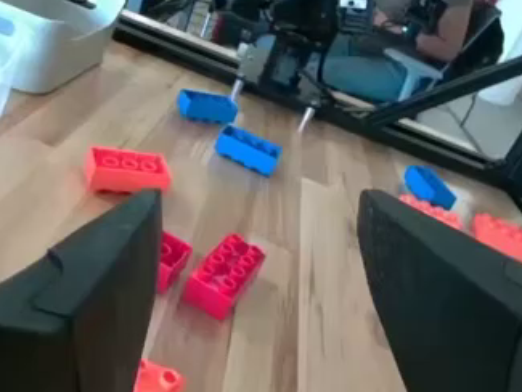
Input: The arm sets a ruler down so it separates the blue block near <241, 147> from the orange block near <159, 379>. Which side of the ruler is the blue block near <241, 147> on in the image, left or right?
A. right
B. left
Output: A.
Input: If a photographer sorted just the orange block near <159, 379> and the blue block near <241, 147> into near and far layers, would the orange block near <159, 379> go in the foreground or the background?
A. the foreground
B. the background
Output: A.
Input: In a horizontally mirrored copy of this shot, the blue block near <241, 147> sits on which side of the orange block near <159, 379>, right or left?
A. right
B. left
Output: B.
